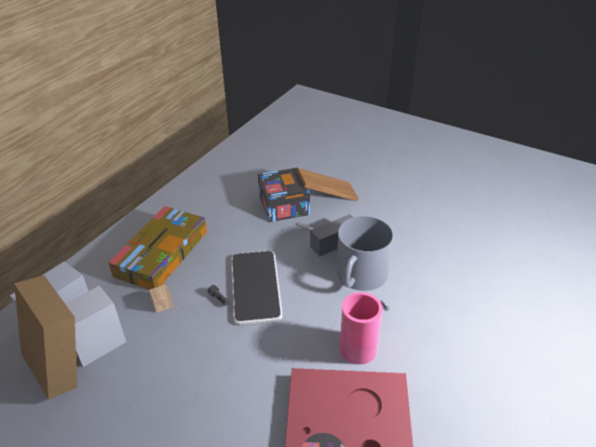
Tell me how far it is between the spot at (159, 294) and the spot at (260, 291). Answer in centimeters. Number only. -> 15
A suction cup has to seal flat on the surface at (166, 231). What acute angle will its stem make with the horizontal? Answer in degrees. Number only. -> 90
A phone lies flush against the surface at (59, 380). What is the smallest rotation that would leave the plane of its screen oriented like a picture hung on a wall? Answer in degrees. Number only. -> 0
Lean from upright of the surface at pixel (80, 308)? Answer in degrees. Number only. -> 90
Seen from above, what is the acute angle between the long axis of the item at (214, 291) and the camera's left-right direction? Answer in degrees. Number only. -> 49
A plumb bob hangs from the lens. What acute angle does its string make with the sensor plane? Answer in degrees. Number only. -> 40
